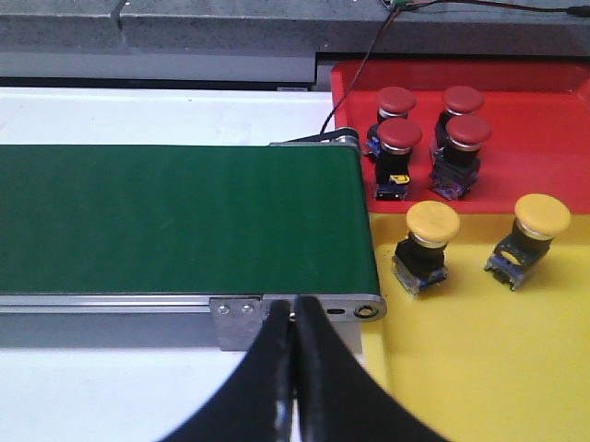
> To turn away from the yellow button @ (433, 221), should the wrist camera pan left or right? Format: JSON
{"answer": "left"}
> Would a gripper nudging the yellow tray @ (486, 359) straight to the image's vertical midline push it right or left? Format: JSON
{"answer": "left"}
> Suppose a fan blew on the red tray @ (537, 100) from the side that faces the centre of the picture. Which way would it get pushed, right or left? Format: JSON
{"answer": "right"}
